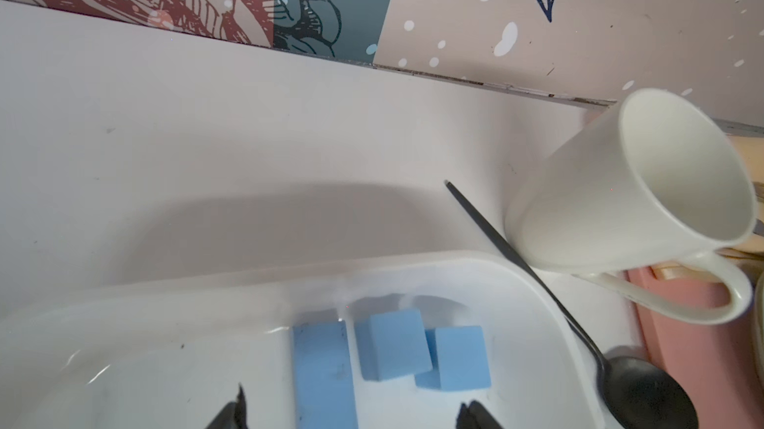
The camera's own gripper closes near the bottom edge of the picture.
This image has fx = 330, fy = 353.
Centering the tool tip on the blue bar calls for a sideways translation of 13 millimetres left.
With respect to the fingers, the black spoon is located on the right.
Ignoring sideways offset, the black spoon is ahead of the fingertips along the gripper's axis by 77 millimetres.
